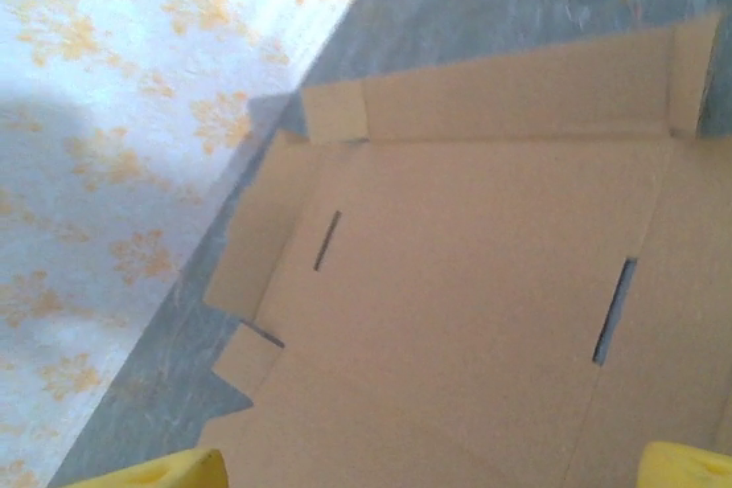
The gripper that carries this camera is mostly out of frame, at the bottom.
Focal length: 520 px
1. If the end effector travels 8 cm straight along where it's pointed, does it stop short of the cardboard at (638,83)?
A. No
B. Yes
B
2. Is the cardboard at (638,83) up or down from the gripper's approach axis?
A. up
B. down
A
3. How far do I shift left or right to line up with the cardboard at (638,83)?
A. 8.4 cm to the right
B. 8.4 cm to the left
A
